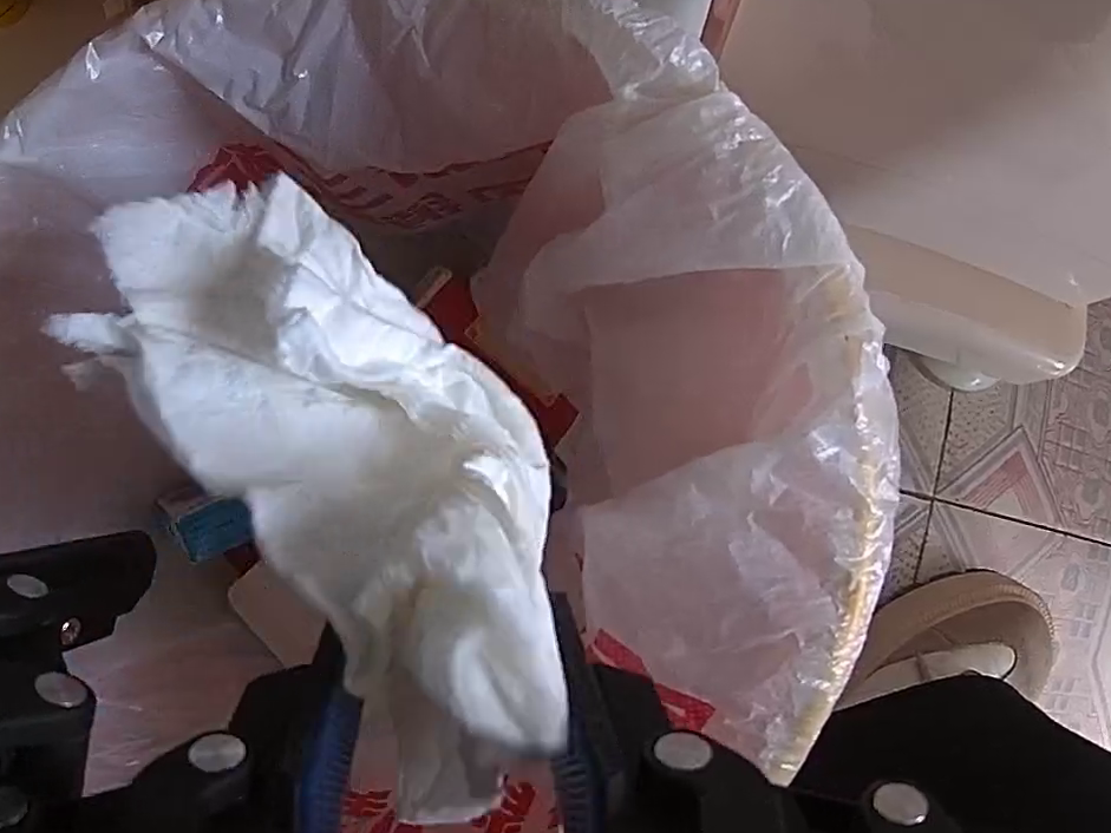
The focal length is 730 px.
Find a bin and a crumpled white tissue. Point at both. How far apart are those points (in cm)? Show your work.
Bin: pixel (844, 628), depth ≈ 12.3 cm
Crumpled white tissue: pixel (337, 439), depth ≈ 9.7 cm
Offset across the image ≈ 9.8 cm
Depth offset = 12.3 - 9.7 = 2.6 cm
Straight-line distance = √(offset across the image² + depth offset²) = √(9.8² + 2.6²) = 10.1 cm
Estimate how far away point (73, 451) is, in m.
0.216
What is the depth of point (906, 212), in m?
0.216
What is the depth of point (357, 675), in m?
0.097
